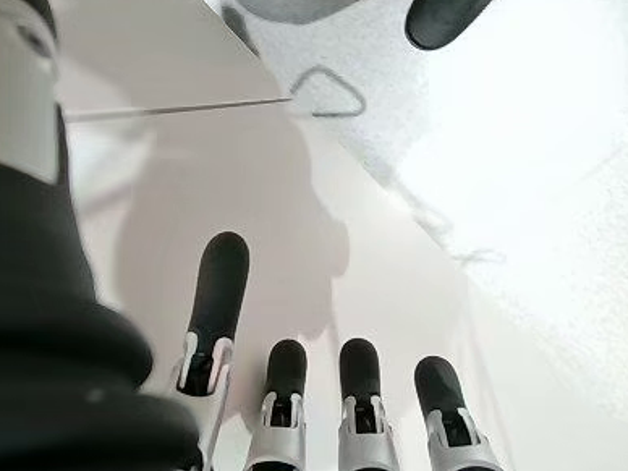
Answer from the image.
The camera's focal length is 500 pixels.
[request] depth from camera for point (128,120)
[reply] About 21.5 cm
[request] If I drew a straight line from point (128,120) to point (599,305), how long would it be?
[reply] About 64.2 cm
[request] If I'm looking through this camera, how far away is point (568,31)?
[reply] About 58.6 cm
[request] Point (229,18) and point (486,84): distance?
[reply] About 31.0 cm
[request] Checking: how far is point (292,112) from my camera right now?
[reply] About 47.3 cm
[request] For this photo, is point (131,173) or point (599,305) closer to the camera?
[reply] Point (131,173)
